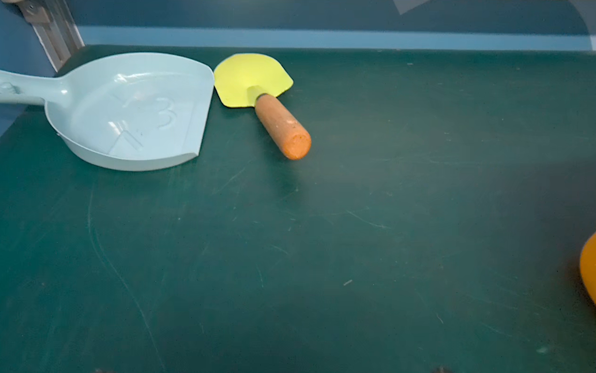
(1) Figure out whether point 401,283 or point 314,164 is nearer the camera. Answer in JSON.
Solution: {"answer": "point 401,283"}
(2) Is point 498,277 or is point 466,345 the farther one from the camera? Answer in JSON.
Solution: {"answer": "point 498,277"}
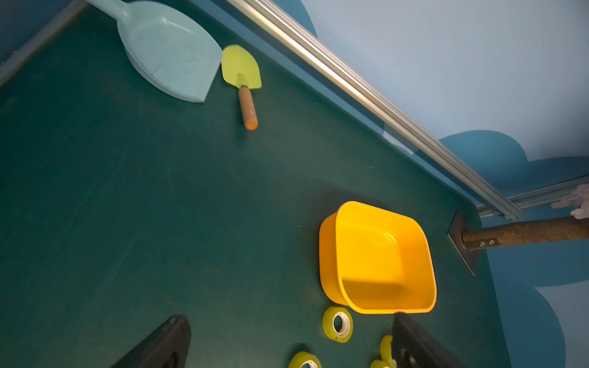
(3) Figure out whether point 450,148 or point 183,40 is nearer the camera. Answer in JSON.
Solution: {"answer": "point 183,40"}
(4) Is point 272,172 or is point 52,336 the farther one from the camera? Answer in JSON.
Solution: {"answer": "point 272,172"}
